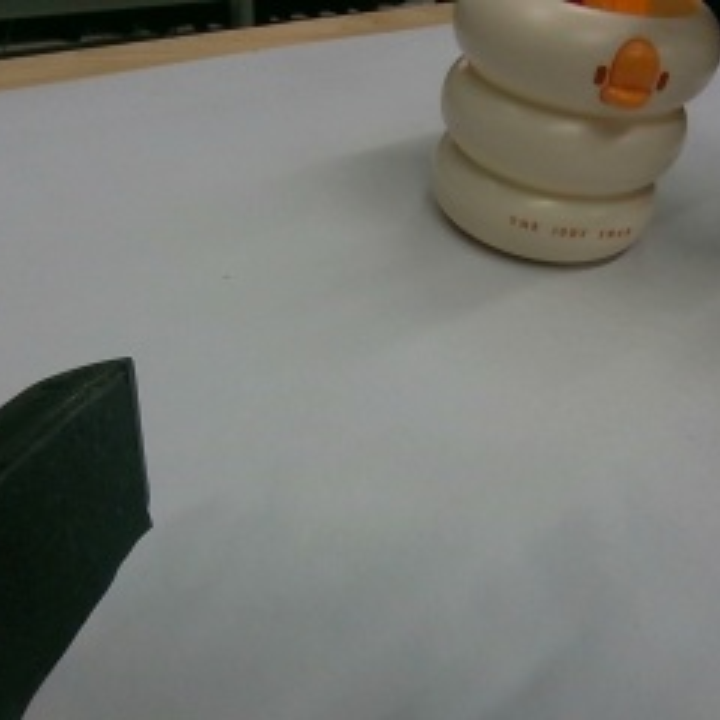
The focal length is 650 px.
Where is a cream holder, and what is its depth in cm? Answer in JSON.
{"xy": [559, 148], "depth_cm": 24.0}
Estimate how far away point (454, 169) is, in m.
0.28
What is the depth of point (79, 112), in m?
0.33
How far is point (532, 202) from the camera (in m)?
0.26
